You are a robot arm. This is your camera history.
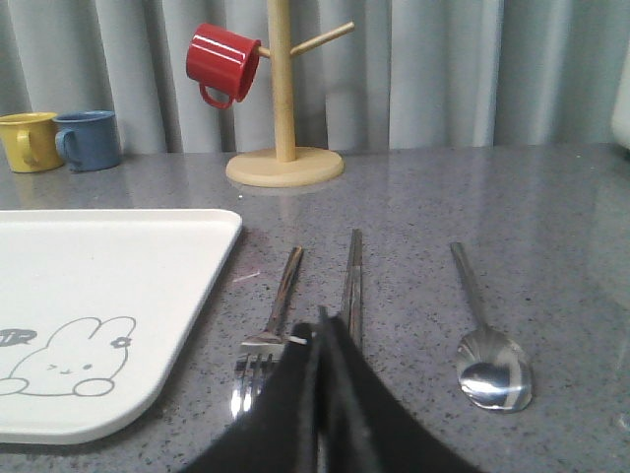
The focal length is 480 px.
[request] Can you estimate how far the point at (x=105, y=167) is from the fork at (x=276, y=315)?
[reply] ~0.446 metres
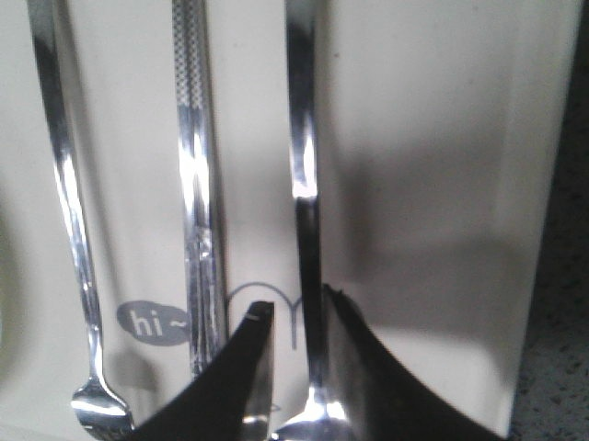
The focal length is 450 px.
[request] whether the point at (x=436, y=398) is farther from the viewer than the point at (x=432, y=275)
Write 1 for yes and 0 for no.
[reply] 0
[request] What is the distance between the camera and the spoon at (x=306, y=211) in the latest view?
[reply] ~0.125 metres
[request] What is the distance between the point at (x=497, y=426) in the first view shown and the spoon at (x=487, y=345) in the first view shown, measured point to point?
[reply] ~0.057 metres
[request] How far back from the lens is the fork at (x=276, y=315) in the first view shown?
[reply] ~0.309 metres
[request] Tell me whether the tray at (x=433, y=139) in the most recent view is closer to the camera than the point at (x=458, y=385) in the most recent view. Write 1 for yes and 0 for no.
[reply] 1
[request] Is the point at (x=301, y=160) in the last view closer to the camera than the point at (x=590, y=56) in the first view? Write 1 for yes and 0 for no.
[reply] 1
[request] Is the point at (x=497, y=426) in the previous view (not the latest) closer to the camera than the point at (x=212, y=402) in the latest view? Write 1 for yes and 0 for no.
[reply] 0
